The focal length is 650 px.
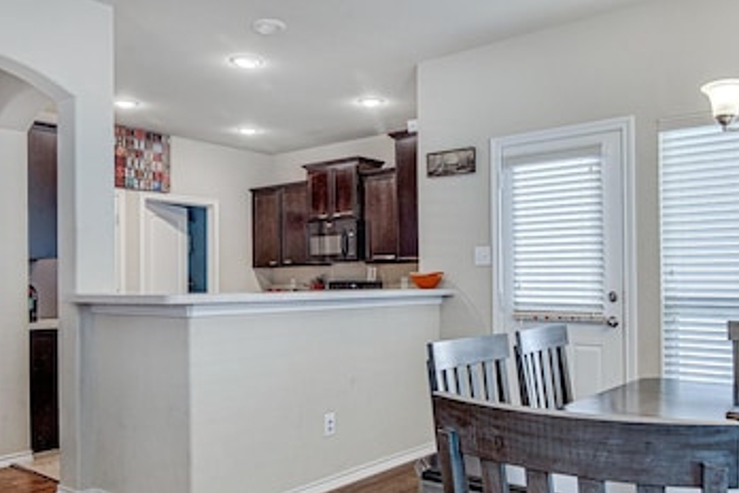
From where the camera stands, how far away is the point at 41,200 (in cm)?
524

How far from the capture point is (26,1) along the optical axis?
3495mm

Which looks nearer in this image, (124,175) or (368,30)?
(368,30)

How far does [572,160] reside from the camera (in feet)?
12.2

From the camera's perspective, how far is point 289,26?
3989 millimetres

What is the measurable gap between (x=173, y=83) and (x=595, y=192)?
324 centimetres

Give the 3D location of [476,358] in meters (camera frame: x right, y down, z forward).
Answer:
(0.35, 0.36, 2.05)

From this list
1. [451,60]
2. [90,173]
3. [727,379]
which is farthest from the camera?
[451,60]

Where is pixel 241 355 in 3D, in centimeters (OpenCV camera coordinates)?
(-62, 54, 326)

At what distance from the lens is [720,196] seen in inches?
124

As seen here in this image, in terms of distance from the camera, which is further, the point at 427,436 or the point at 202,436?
the point at 427,436

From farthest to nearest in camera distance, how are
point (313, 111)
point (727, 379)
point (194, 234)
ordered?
point (194, 234)
point (313, 111)
point (727, 379)

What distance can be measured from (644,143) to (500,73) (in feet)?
3.58

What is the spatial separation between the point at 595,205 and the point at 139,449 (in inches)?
108

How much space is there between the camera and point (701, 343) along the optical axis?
125 inches

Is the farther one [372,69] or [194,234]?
[194,234]

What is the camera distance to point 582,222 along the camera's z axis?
367cm

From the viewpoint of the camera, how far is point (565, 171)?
3752 mm

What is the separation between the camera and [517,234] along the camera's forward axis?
3.98m

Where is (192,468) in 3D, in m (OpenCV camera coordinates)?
(-0.80, 1.03, 3.05)

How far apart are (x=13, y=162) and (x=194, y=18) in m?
1.73

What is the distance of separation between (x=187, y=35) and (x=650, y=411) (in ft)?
11.3

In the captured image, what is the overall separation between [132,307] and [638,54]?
2937 millimetres
